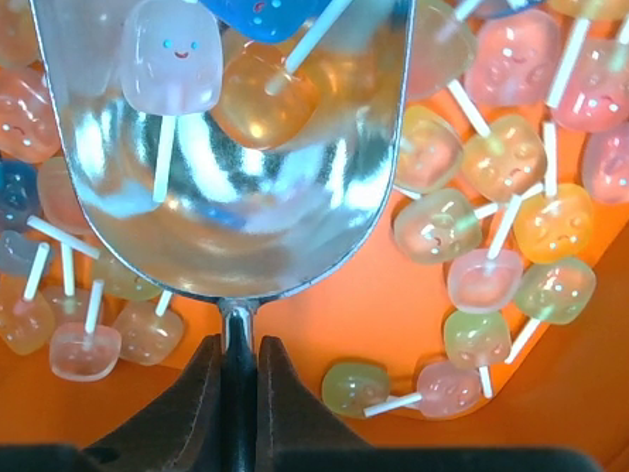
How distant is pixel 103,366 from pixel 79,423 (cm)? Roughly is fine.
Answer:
approx. 2 centimetres
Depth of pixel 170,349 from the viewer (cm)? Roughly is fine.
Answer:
approx. 17 centimetres
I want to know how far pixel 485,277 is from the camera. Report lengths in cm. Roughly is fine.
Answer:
approx. 17 centimetres
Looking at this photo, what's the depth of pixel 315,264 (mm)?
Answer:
approx. 112 millimetres
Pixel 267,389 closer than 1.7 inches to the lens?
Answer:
no
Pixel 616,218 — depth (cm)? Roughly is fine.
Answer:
approx. 17 centimetres
